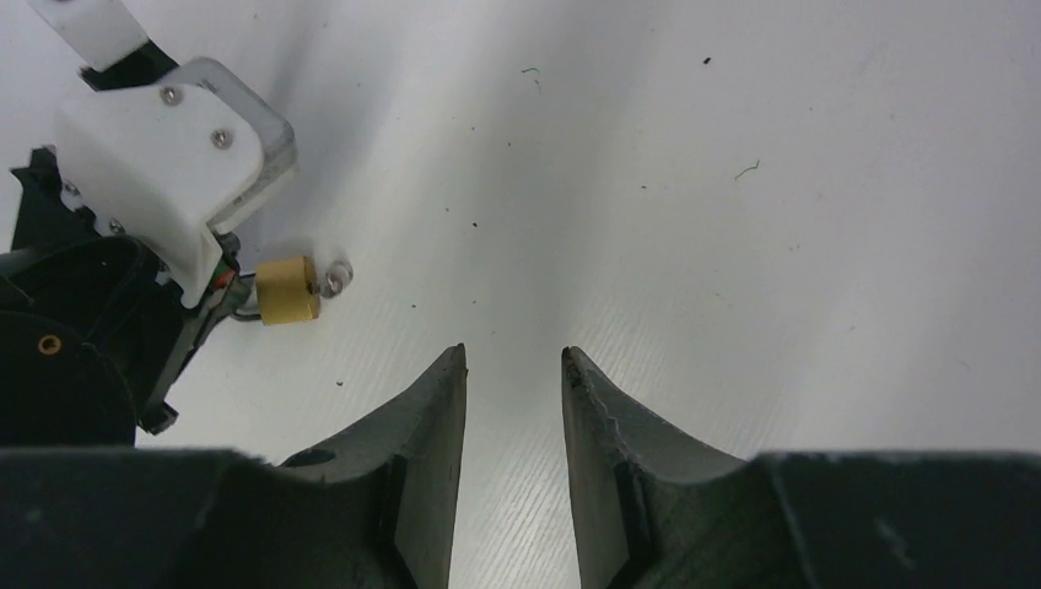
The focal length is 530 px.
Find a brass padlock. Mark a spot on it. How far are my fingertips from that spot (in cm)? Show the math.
Where the fingertips would meet: at (512, 356), depth ≈ 15.0 cm
Brass padlock: at (287, 279), depth ≈ 30.2 cm
Ahead = object depth - fingertip depth = 30.2 - 15.0 = 15.2 cm
Right of the fingertips ≈ -13.0 cm
Down from the fingertips ≈ -2.7 cm
Straight-line distance = sqrt(ahead^2 + right^2 + down^2) = sqrt(15.2^2 + (-13.0)^2 + (-2.7)^2) = 20.2 cm
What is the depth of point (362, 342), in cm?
31.3
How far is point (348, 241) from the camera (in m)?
0.313
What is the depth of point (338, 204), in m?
0.313
